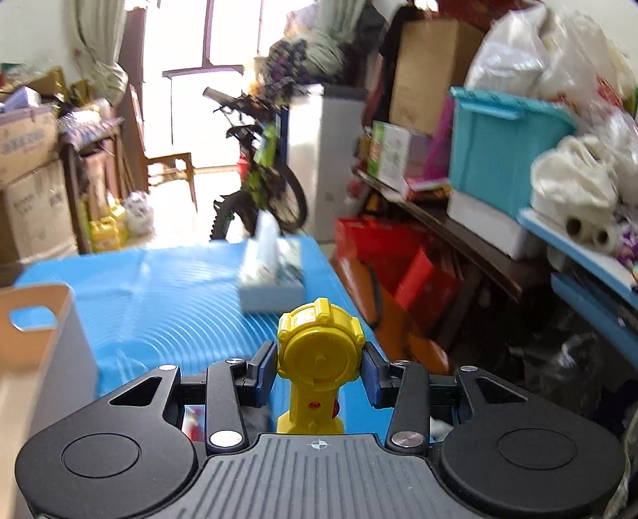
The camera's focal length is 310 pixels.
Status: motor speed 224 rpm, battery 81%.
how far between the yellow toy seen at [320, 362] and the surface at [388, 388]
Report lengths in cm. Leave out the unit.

3.9

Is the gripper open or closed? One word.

Closed

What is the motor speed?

224 rpm

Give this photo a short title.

Gripper at work in a cluttered room

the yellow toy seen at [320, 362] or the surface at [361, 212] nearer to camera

yellow toy seen at [320, 362]

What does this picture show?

A gripper holds a yellow plastic object over a table with a blue cover, in a cluttered room with boxes, bags and a small bicycle.

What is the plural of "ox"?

Oxen

